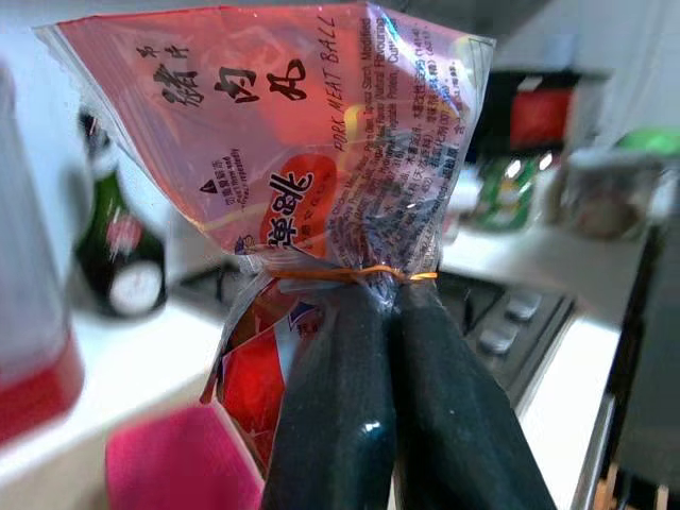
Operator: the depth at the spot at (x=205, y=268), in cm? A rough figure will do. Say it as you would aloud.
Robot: fifty-seven centimetres
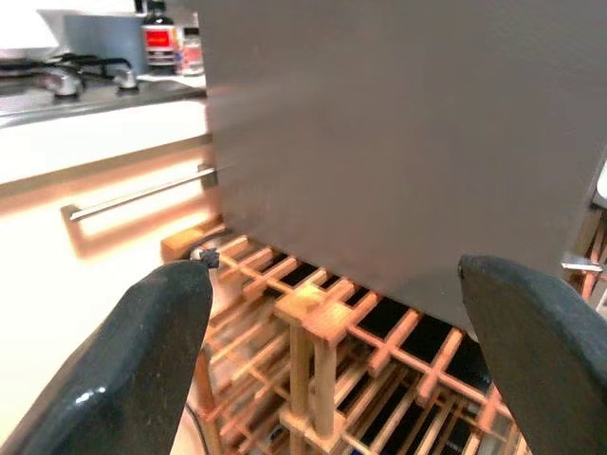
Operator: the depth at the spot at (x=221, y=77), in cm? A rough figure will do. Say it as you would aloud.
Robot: forty-four centimetres
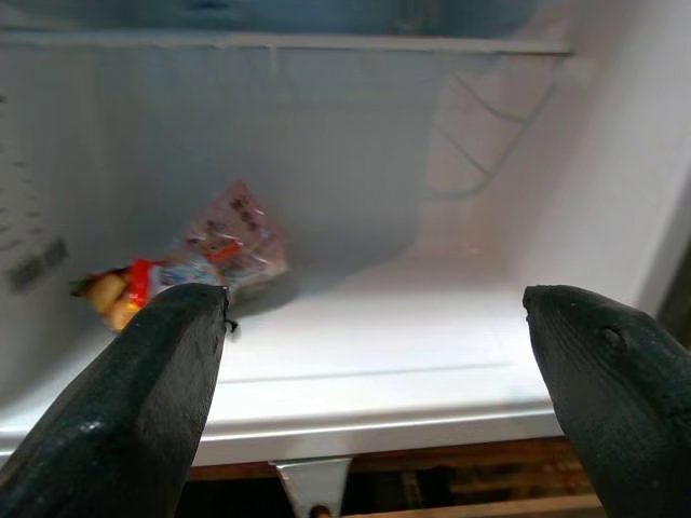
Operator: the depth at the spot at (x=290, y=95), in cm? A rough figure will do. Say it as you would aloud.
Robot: thirty-five centimetres
